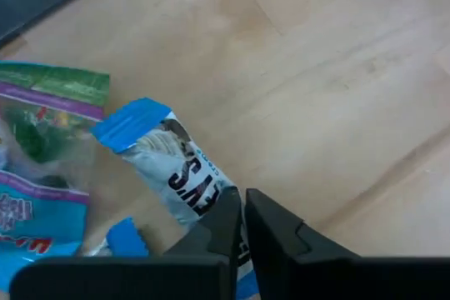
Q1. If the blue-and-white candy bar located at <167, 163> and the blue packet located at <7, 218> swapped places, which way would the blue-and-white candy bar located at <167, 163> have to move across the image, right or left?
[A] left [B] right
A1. A

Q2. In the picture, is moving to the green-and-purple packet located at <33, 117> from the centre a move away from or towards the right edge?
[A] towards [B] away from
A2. B

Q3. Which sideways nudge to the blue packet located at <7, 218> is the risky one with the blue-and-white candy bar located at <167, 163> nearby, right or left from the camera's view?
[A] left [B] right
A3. B

